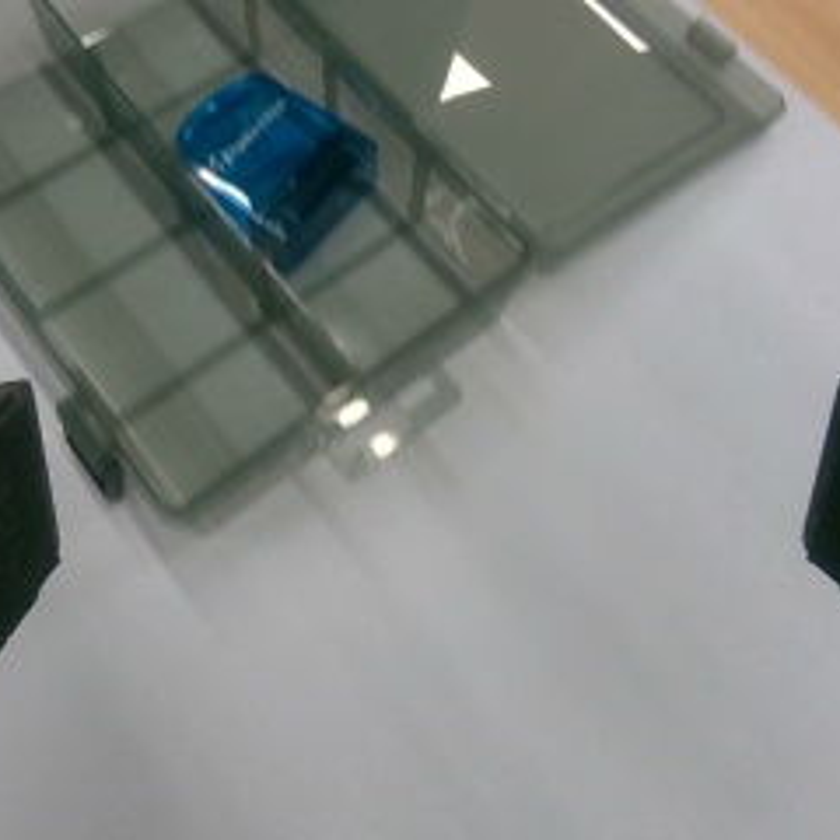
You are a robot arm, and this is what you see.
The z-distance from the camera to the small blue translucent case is 249 mm.
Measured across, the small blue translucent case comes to 59 mm.
